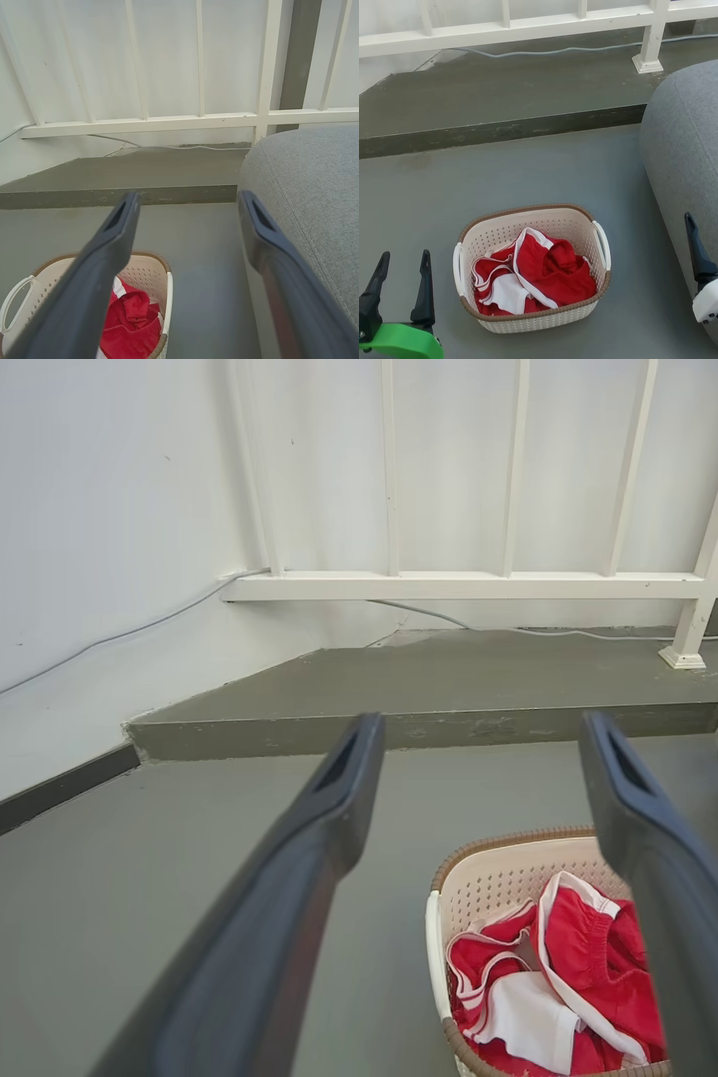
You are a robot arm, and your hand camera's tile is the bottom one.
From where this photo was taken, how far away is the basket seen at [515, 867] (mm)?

519 mm.

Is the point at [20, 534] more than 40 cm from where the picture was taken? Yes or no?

Yes.

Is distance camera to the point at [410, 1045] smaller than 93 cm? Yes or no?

Yes.

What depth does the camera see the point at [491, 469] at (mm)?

938 mm.

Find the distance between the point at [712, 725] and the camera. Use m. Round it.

0.80 m.

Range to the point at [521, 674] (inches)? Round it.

36 in.

